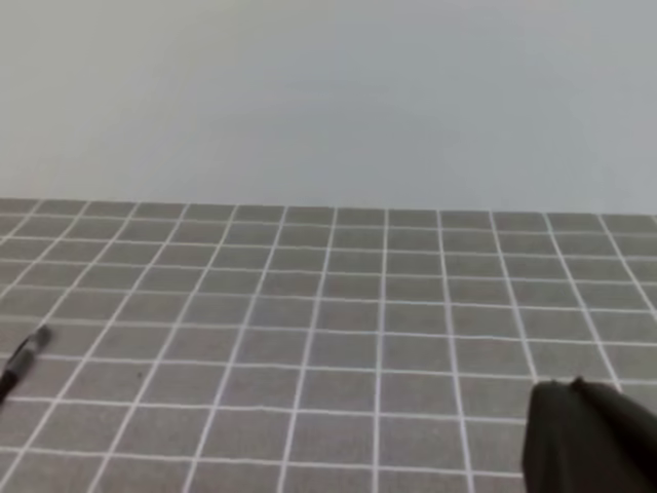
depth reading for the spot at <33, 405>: 36 cm
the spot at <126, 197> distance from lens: 59 cm
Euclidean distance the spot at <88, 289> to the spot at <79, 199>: 16 cm
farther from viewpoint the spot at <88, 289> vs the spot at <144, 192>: the spot at <144, 192>
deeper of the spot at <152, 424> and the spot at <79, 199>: the spot at <79, 199>
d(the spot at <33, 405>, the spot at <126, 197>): 27 cm
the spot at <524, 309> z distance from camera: 46 cm
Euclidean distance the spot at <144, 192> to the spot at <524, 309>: 35 cm
